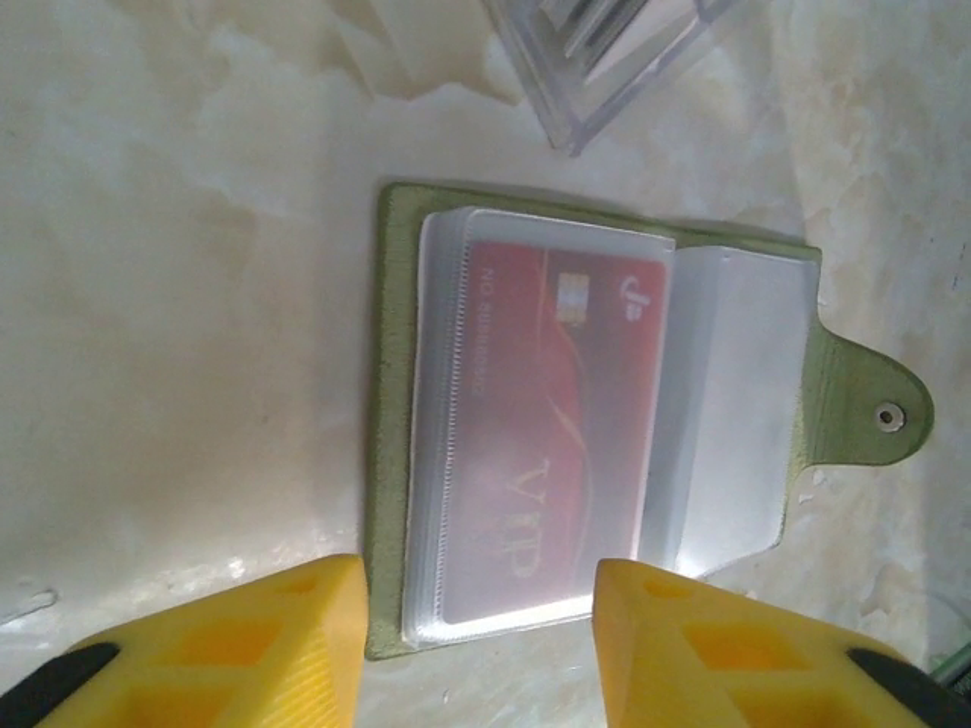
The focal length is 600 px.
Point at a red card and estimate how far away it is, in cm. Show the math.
Position in the image: (562, 329)
Edge pixels: (530, 605), (570, 253)
Size in the image = √((570 − 530)² + (605 − 253)²) = 354 px
Real size ≈ 8.4 cm
Distance from the camera = focal length × real size ÷ size in the image = 600 × 8.4 ÷ 354 = 14.2 cm
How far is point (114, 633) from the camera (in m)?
0.067
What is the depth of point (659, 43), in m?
0.148
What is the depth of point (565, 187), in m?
0.145
